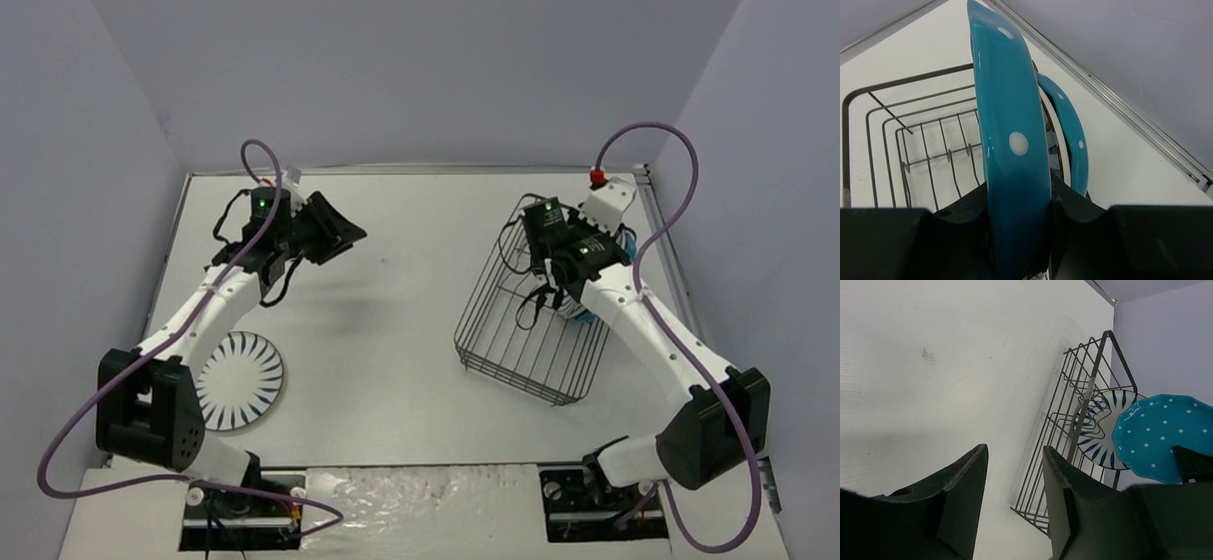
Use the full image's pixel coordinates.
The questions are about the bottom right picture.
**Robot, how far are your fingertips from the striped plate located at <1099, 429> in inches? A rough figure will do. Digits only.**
17

